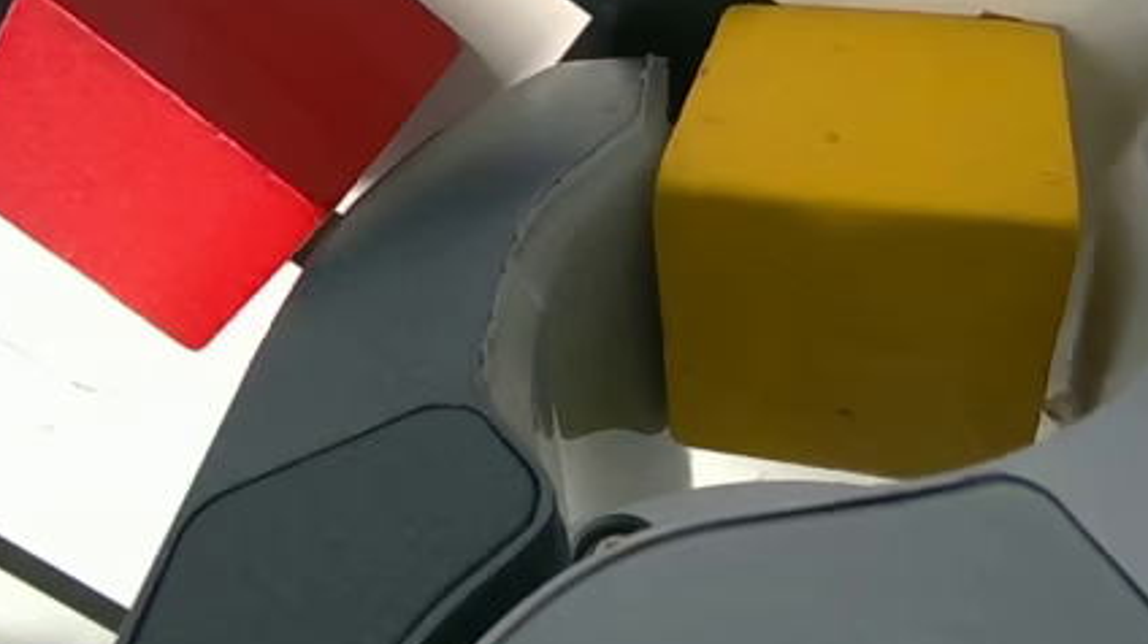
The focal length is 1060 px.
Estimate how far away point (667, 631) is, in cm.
5.6
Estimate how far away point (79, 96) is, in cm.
11.7
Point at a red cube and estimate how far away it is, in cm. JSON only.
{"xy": [207, 69], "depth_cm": 11.8}
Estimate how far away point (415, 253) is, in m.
0.091
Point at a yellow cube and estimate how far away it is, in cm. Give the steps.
Location: (867, 212)
Endpoints: (656, 231), (1075, 254)
Size in pixels = √((1075 − 656)² + (254 − 231)²) = 420 px
Real size ≈ 3.9 cm
Distance = focal length × real size / size in pixels = 1060 × 3.9 / 420 = 9.8 cm
